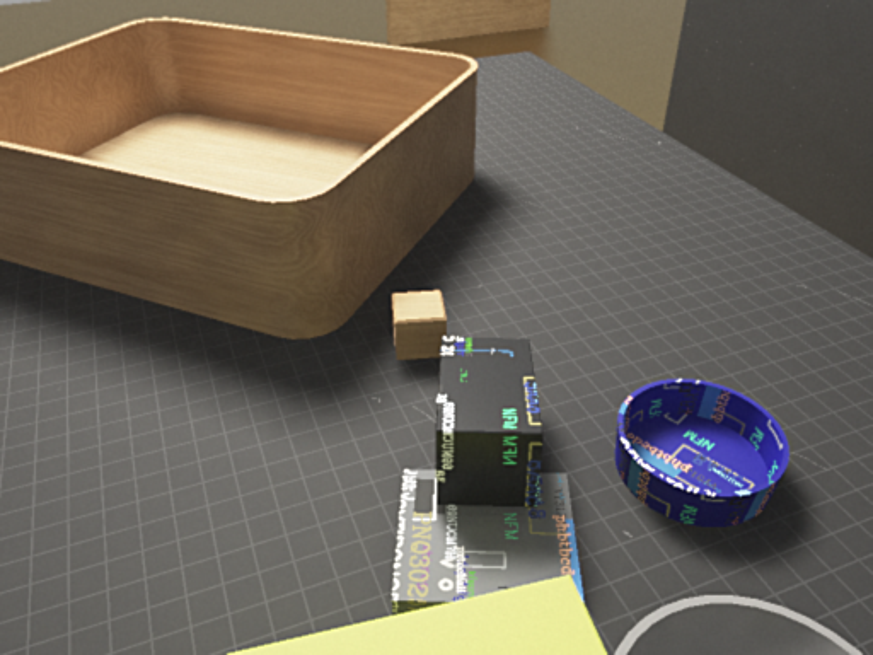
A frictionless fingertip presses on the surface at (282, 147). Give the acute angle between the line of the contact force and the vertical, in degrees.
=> 0
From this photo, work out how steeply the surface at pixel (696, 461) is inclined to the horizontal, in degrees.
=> 0
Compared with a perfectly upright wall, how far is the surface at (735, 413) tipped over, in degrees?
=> 4
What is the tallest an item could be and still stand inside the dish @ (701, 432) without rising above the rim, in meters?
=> 0.02
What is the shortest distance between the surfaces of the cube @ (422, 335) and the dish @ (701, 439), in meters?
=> 0.10
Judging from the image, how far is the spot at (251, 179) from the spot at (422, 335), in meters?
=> 0.24
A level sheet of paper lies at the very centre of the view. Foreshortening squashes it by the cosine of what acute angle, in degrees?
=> 53
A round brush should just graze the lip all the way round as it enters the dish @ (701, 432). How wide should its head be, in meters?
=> 0.07
